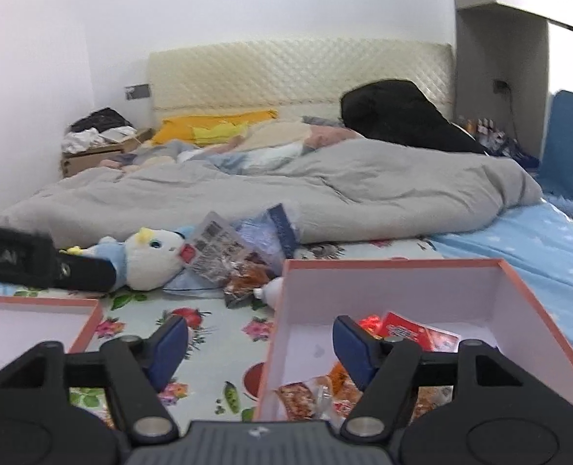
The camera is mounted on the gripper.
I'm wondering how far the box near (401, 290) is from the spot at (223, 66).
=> 1.80 m.
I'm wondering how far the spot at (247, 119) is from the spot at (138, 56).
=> 0.89 m.
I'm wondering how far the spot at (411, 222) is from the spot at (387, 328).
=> 0.40 m.
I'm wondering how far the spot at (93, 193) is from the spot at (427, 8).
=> 2.08 m.
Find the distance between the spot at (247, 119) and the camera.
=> 1.86 m.
